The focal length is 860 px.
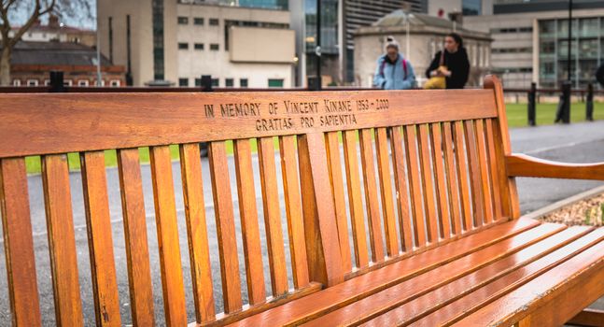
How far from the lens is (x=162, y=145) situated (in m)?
2.18

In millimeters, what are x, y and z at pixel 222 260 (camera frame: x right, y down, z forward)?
(-220, 268, 2371)

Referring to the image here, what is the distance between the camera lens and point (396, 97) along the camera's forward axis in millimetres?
3152

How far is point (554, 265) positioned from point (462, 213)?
0.76m

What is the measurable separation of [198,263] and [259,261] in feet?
0.92

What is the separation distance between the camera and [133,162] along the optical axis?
2.08 m

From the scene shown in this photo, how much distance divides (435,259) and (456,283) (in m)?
0.37

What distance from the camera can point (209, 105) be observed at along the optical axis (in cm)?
231

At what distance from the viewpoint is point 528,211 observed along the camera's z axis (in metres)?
7.22

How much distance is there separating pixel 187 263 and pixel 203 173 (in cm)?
561

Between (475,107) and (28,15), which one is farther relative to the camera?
(28,15)

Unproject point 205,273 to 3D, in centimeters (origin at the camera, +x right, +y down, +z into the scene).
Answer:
(-26, 29, 229)

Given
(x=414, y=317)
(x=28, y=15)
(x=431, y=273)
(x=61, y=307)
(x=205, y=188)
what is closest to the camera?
(x=61, y=307)

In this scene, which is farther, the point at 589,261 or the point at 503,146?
the point at 503,146

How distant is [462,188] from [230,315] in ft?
5.08

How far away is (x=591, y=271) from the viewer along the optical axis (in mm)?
2865

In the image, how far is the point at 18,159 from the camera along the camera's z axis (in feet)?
5.88

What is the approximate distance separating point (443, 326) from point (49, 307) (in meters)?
2.55

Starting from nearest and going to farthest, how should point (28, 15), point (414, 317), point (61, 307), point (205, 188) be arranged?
point (61, 307)
point (414, 317)
point (205, 188)
point (28, 15)

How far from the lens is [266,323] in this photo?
2.23 m

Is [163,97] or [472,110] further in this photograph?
[472,110]

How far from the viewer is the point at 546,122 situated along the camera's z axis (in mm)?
25000

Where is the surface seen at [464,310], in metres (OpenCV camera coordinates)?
(0.44, 0.40, 2.31)
